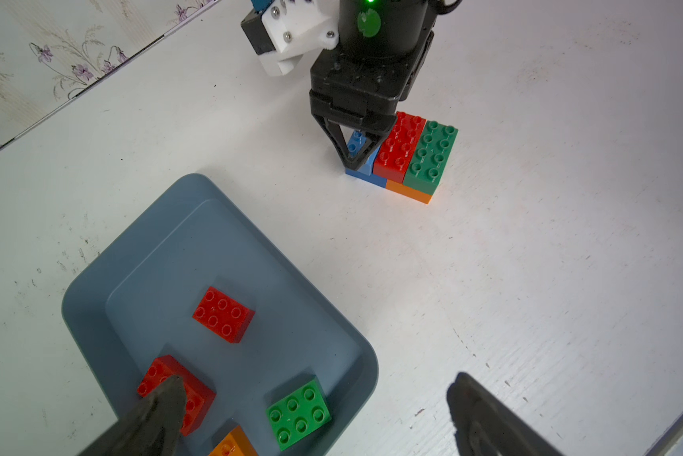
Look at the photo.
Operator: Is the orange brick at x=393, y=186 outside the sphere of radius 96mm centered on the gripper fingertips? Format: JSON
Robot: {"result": true}
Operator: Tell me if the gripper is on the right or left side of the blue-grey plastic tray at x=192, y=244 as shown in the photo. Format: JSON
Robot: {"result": "right"}
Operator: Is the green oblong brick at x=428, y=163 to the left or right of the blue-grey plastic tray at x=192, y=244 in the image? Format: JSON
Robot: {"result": "right"}
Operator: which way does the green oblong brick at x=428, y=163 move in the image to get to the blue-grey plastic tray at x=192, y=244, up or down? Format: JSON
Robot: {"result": "down"}
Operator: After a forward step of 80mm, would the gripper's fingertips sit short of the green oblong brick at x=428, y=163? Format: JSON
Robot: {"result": true}
